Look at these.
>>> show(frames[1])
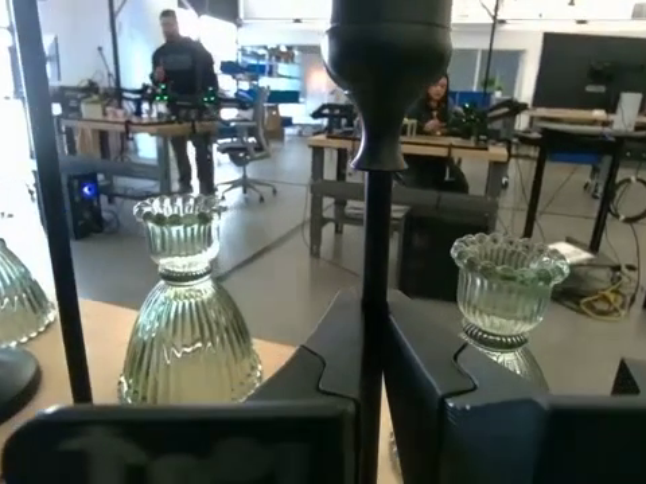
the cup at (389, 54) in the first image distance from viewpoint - 0.3 ft
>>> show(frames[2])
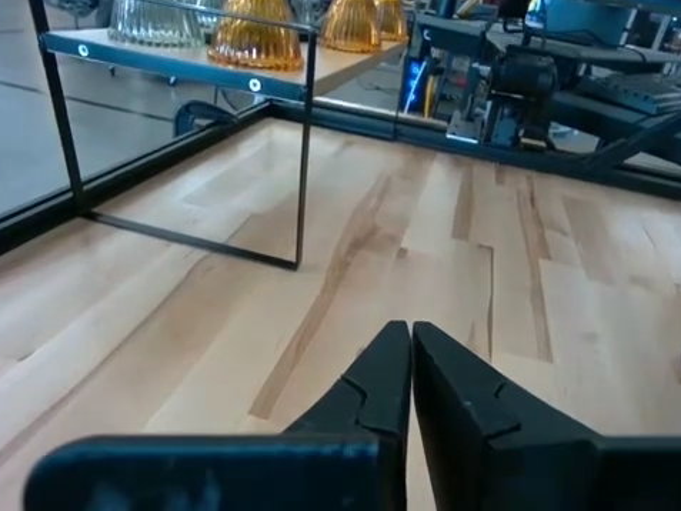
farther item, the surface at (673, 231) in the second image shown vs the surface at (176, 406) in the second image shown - The surface at (673, 231) in the second image shown
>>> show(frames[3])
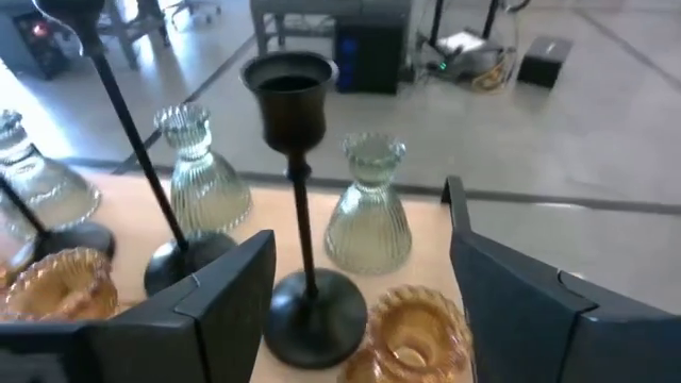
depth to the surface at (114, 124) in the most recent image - 7.5 ft
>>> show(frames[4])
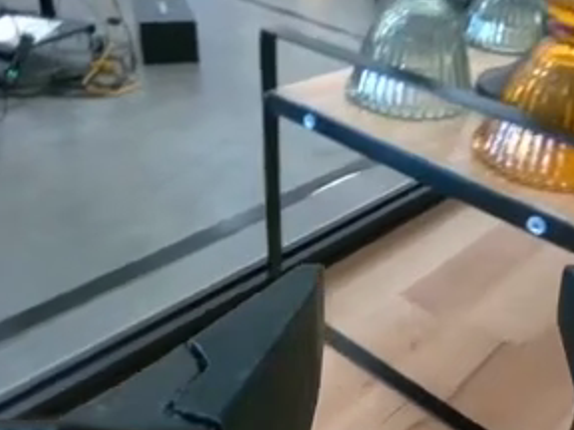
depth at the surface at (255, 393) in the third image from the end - 0.8 ft
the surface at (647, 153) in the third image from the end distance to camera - 2.0 ft
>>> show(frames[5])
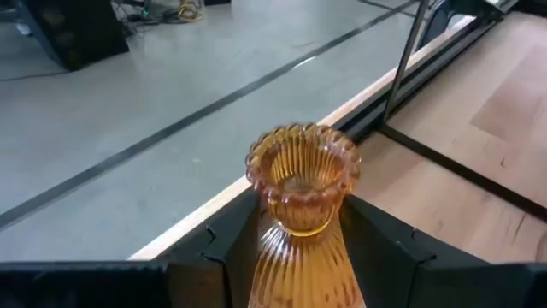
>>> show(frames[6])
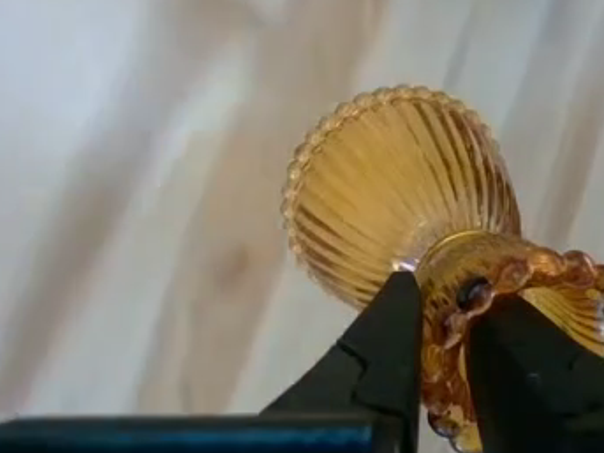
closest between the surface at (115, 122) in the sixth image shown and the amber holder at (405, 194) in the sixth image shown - The amber holder at (405, 194) in the sixth image shown
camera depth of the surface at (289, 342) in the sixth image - 0.8 ft
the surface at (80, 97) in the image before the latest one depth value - 5.5 ft
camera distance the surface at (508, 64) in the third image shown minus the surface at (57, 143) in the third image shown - 2.2 ft
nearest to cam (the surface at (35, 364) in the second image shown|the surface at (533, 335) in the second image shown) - The surface at (35, 364) in the second image shown
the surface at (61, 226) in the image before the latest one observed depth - 3.6 ft
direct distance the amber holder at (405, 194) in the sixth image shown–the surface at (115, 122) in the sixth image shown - 0.4 ft
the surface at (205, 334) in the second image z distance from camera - 0.9 ft
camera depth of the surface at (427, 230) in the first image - 7.9 ft
